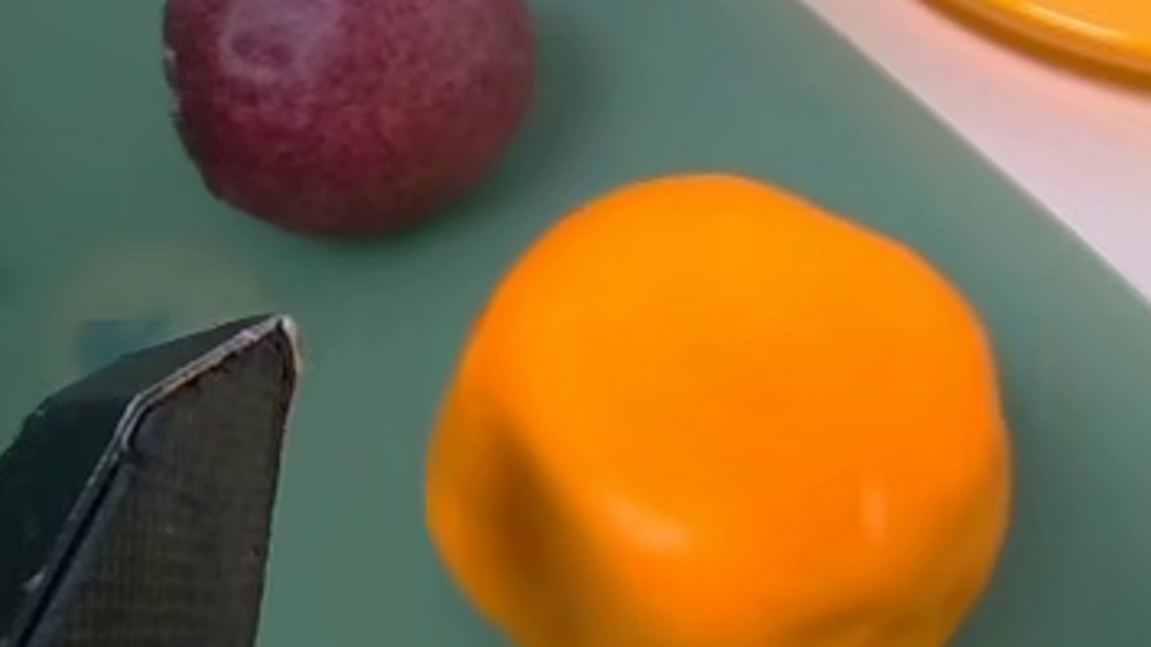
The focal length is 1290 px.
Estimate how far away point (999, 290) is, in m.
0.231
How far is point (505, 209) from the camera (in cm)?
24.0
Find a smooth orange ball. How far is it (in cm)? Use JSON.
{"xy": [720, 453], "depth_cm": 13.9}
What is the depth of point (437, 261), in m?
0.230
